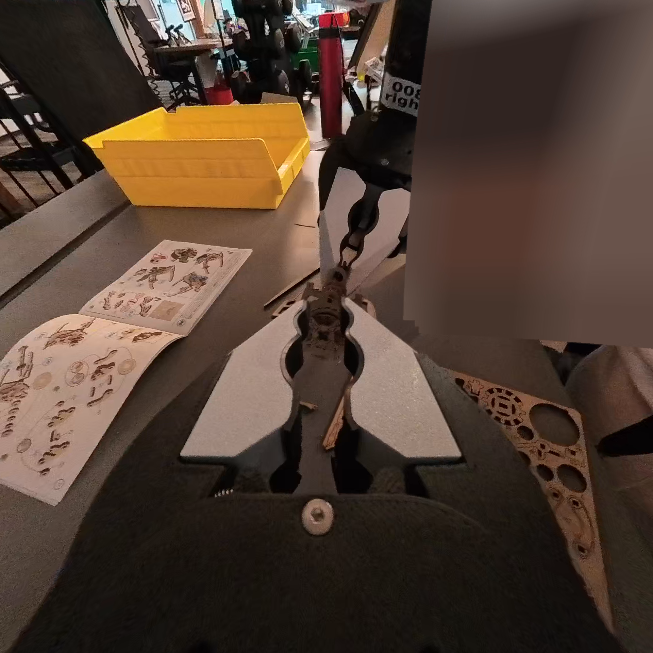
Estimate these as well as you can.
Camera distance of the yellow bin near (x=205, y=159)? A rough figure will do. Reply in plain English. It's about 0.39 m away.
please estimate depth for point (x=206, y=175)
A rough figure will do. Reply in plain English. I'd estimate 0.41 m.
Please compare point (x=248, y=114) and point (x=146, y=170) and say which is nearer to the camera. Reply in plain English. Point (x=146, y=170), I think.
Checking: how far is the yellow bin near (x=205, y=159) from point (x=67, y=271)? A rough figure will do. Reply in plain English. About 0.24 m.
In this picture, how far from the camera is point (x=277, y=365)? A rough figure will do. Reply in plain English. It's 0.09 m away.
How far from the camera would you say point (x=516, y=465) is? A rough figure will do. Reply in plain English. I'd estimate 0.06 m.
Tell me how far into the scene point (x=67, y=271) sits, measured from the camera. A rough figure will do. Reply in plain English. Point (x=67, y=271) sits about 0.36 m away.
